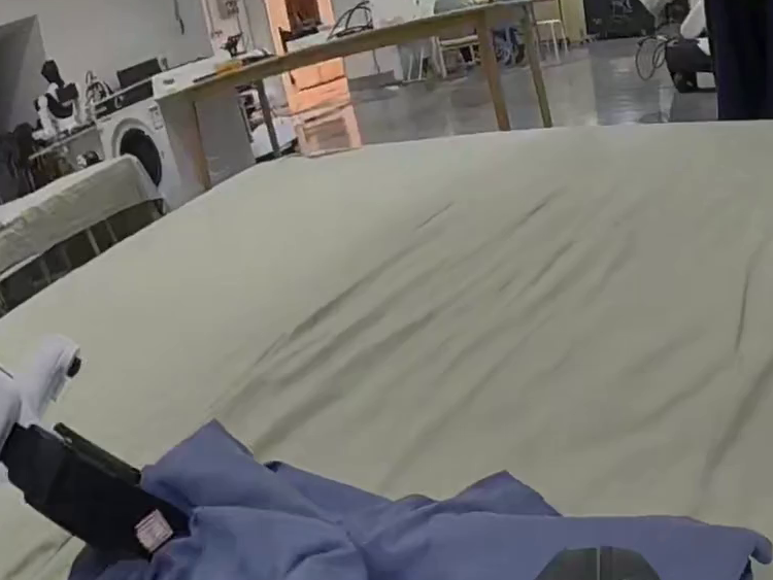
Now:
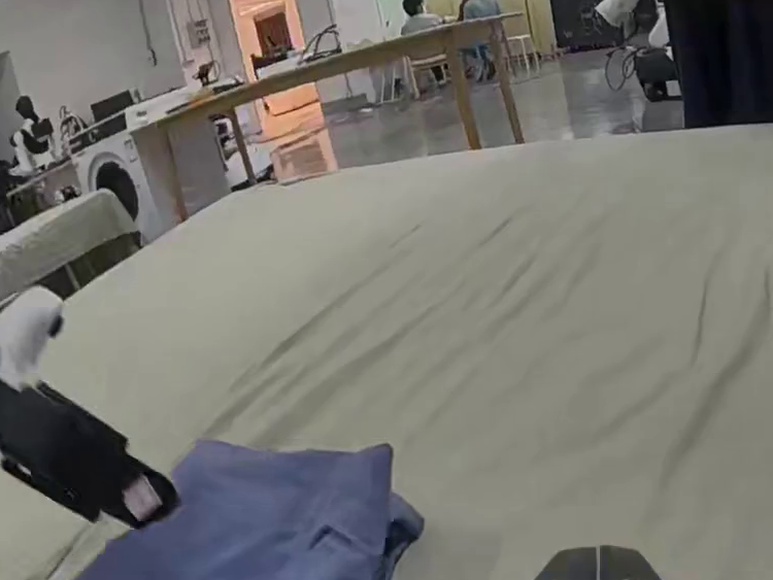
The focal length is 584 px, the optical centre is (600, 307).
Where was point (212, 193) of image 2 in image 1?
[237, 163]
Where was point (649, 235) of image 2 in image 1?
[688, 225]
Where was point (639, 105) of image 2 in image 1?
[667, 95]
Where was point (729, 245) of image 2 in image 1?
[768, 239]
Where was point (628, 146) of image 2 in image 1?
[663, 136]
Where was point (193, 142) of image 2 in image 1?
[219, 112]
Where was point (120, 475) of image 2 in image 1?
moved
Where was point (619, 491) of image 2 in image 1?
[662, 481]
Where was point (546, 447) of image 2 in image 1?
[587, 433]
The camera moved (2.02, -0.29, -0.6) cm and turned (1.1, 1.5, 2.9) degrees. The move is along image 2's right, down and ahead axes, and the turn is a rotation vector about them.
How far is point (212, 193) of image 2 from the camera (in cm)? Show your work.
Same point in image 1: (237, 163)
Lens distortion: too large to triangulate
Depth ≈ 263.6 cm
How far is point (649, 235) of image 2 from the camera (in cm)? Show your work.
Same point in image 1: (688, 225)
Lens distortion: small
With the camera's turn undone = (688, 225) rotated by (-1.1, -1.5, -2.9) degrees = (668, 233)
Shift in x = 668 − 649 = 19 px
Pixels from centre = 668 − 600 = 68 px
Depth = (focal length × move right − pixels from centre × move ahead) / shift = (584 × 2.02 − 68 × (-0.6)) / 19 = (1179.68 − (-40.8)) / 19 = 1220.48 / 19 = 64.2 cm
